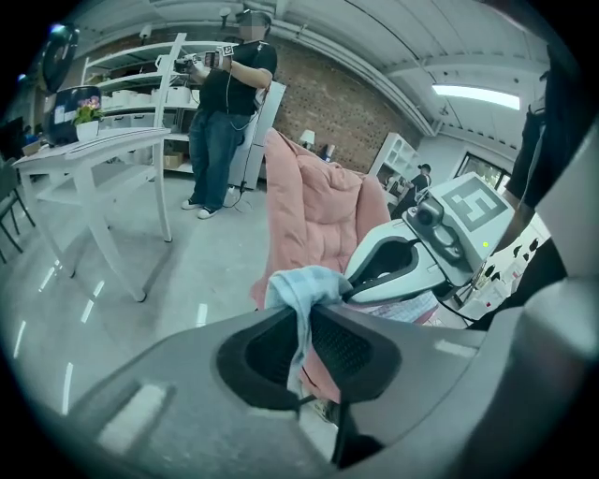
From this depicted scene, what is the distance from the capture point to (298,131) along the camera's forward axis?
209.1cm

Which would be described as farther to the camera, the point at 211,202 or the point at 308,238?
the point at 211,202

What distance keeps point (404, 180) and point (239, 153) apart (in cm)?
358.0

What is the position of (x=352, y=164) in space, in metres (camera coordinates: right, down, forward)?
(1.099, -1.522, 2.702)

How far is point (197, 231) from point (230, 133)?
859 millimetres

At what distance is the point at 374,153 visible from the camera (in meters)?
2.621

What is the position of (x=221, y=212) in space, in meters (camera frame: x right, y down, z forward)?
(-0.831, -0.240, 1.351)

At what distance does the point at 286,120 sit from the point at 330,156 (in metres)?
1.066

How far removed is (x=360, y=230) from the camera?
633 mm

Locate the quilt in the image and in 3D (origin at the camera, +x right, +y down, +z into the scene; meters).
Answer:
(308, 206), at (0.024, -0.093, 0.435)

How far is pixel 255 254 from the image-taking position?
3.610ft

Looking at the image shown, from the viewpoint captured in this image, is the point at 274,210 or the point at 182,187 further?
the point at 182,187

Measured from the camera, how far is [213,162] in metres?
1.022

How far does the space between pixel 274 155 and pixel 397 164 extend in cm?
349.7

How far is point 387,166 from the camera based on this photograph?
102.81 inches

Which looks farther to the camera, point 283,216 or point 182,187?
point 182,187

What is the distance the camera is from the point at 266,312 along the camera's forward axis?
0.089 meters

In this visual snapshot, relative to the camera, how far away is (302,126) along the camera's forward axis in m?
2.056

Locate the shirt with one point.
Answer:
[300, 286]
